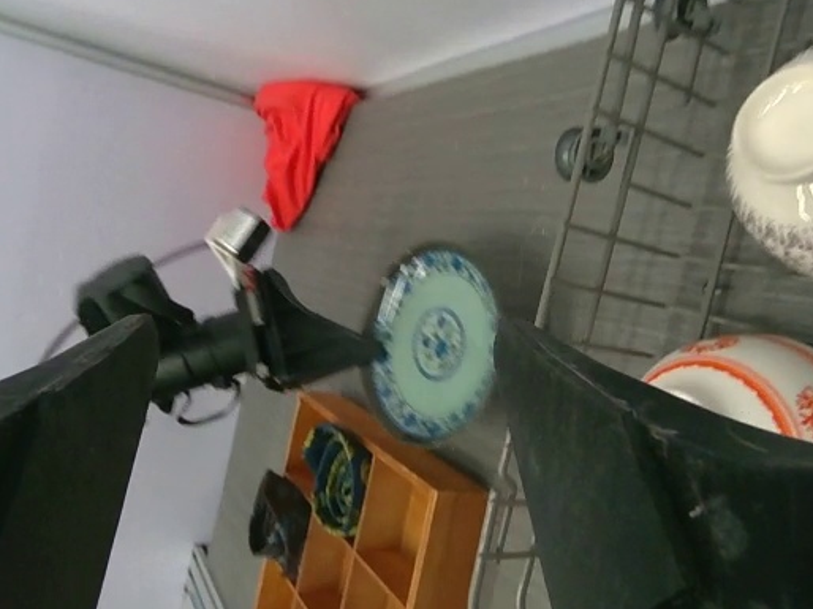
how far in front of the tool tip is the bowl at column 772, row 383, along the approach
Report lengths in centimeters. 3.8
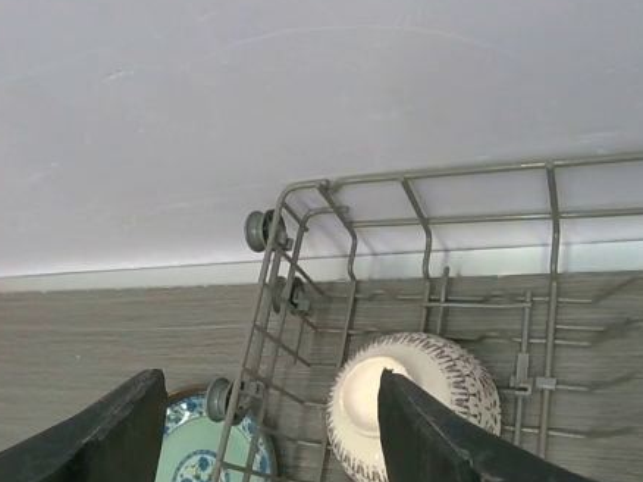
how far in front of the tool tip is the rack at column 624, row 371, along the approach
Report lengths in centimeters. 11.1
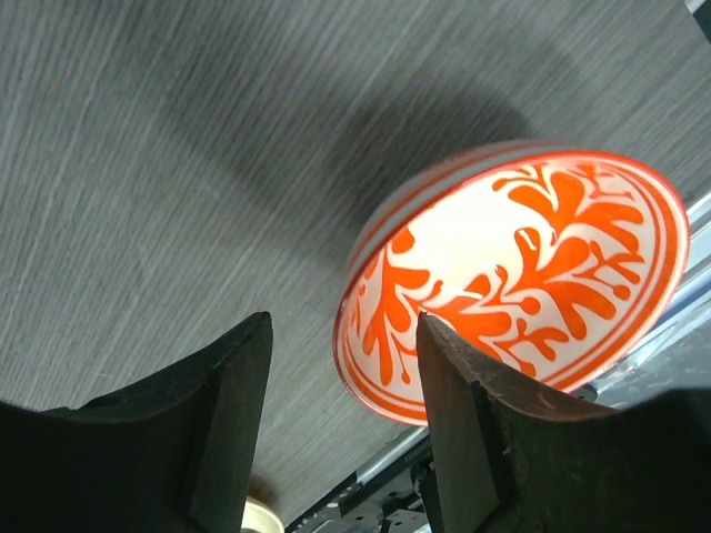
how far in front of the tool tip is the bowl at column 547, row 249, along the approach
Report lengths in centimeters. 3.5
